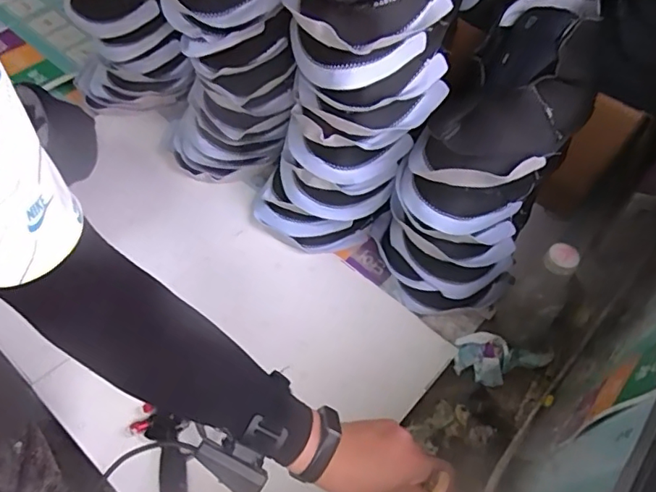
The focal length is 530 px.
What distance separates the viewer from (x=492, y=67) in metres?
0.692

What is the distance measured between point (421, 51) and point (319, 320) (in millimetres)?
411

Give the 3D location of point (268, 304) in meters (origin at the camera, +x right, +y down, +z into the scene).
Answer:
(-0.093, 0.092, 0.830)

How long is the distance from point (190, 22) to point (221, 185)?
0.918 ft

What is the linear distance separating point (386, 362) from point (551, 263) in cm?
26.6

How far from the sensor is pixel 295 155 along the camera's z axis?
0.825 m

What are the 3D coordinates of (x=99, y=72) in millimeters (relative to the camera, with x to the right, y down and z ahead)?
(-449, -341, 1047)

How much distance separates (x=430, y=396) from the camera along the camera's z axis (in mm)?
764

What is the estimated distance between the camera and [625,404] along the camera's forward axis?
1.690ft

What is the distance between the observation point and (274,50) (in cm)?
80.9

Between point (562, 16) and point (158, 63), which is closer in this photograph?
point (562, 16)

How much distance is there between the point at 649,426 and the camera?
442mm

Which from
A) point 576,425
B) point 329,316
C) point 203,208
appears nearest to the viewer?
point 576,425

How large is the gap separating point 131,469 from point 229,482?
239 millimetres

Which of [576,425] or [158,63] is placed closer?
[576,425]

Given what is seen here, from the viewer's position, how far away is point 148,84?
1.034 meters

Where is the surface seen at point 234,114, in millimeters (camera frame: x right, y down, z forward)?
(-160, -226, 918)

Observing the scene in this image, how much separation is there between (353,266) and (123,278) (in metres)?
0.494

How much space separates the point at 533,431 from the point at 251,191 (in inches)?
23.66

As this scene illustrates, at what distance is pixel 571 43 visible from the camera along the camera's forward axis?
2.081 feet

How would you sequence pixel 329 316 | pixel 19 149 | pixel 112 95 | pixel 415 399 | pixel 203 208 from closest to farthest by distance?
pixel 19 149 < pixel 415 399 < pixel 329 316 < pixel 203 208 < pixel 112 95

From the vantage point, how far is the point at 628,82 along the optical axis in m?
0.774

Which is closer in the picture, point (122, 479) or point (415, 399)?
point (122, 479)
